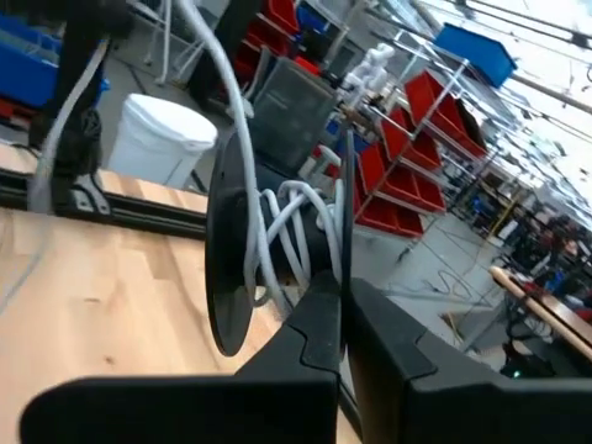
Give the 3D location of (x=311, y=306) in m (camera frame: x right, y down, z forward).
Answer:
(0.003, 0.018, 0.084)

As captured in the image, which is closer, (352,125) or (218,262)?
(218,262)

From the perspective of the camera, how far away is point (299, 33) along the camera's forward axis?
14.712 feet

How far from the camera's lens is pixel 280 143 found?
247.5cm

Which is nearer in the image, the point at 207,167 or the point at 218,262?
the point at 218,262

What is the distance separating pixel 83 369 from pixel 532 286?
2.551 metres

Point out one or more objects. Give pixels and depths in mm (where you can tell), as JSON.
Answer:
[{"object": "dark spool", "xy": [231, 248], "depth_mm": 112}, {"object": "white cord", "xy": [290, 234]}]

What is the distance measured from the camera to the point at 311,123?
252.3cm

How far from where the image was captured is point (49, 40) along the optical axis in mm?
1926

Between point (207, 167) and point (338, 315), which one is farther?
point (207, 167)

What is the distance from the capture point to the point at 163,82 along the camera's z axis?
4.470 meters

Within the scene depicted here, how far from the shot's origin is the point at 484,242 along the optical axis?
5.182 metres

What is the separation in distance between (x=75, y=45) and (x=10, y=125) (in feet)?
5.551

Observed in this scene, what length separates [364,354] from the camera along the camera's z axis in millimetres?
80

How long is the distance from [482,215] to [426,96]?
2891 millimetres

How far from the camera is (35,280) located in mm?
491

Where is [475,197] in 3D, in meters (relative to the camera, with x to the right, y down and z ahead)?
(2.427, -0.324, 5.332)

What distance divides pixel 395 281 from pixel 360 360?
3.593 m
